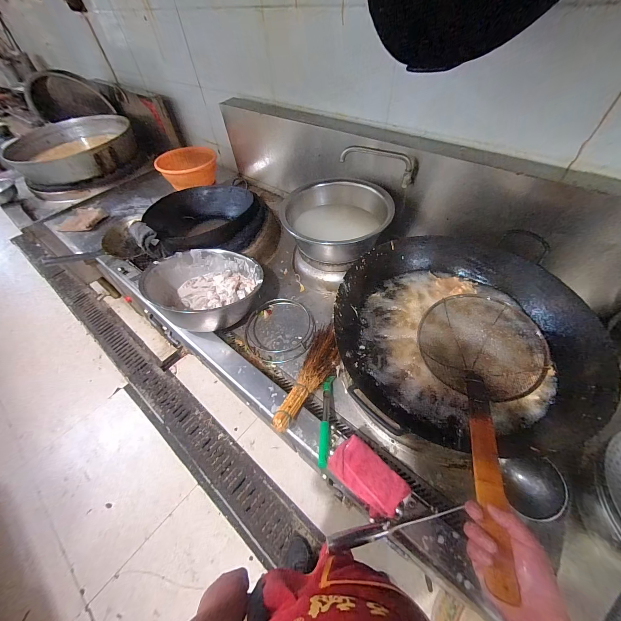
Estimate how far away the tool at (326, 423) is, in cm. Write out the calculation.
Edges: (328, 377), (323, 471)
Actual span parallel to the image plane ≈ 25.6 cm
Apparent span = sqrt((328 - 323)^2 + (471 - 377)^2) = 94 px
Focal length ≈ 270 px
Depth = focal length * actual span / apparent span = 270 * 25.6 / 94 = 73.5 cm
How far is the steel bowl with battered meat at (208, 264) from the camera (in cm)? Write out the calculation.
Edges: (138, 284), (262, 284)
Actual span parallel to the image plane ≈ 45.2 cm
Apparent span = 262 - 138 = 124 px
Depth = focal length * actual span / apparent span = 270 * 45.2 / 124 = 98.4 cm
